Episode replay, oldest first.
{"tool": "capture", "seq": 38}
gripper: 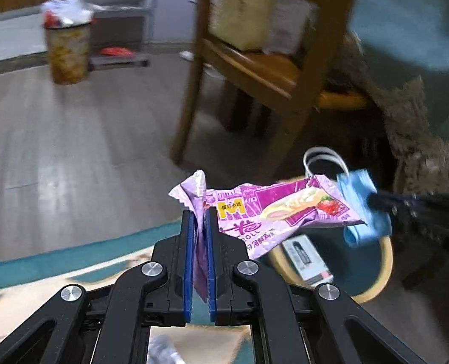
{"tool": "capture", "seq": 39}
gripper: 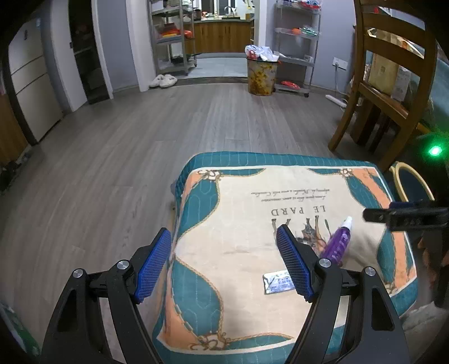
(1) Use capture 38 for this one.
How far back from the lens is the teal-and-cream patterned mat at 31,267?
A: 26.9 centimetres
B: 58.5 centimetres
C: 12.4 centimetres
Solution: A
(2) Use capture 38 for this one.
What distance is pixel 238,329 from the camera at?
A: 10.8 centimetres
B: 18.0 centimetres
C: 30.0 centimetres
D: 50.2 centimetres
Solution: C
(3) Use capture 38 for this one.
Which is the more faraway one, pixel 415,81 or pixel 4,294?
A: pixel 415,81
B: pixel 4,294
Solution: A
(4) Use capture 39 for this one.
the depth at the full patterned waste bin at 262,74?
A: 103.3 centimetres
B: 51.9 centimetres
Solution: A
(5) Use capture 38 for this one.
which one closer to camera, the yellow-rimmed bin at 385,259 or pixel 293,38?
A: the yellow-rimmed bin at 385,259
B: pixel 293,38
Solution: A
